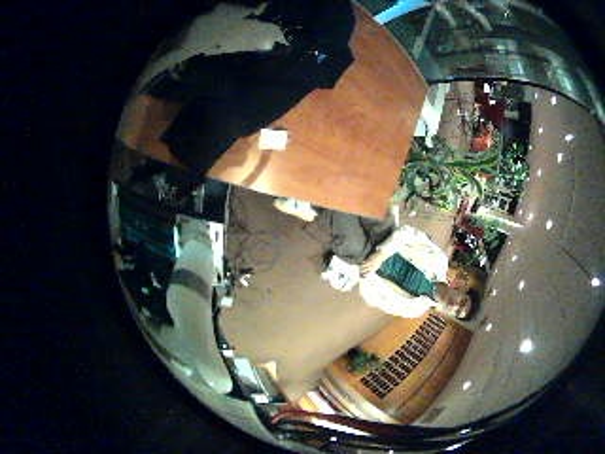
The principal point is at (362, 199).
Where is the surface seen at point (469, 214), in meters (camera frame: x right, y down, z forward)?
(3.505, 0.484, 3.944)

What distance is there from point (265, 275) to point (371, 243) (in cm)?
100.9

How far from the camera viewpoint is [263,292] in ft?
3.28

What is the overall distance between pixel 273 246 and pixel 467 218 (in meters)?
5.16

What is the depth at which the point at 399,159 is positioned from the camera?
0.49 metres

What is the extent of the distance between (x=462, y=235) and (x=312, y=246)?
17.414 feet

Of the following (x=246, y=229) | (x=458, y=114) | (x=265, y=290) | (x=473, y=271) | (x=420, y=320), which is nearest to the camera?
(x=246, y=229)

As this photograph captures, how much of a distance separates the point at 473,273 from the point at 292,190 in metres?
7.22

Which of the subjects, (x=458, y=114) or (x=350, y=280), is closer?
(x=350, y=280)

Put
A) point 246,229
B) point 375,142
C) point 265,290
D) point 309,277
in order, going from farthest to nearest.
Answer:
point 309,277, point 265,290, point 246,229, point 375,142

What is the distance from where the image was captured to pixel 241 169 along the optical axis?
20.8 centimetres

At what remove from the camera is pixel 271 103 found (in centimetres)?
20.2

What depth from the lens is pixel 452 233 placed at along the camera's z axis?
4438mm

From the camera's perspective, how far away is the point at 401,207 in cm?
209.3

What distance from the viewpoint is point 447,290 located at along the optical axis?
64.8 cm

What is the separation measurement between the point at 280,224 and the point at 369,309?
246.6cm

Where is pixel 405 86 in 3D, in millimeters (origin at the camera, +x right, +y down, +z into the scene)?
(153, -407, 409)

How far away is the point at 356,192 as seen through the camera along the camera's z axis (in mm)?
402

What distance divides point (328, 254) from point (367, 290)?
703mm

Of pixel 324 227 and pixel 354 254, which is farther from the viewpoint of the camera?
pixel 324 227

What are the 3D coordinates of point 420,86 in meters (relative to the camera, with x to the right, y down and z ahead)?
(0.240, -0.470, 0.460)

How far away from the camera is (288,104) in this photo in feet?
0.73

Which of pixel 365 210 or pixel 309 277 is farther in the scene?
pixel 309 277
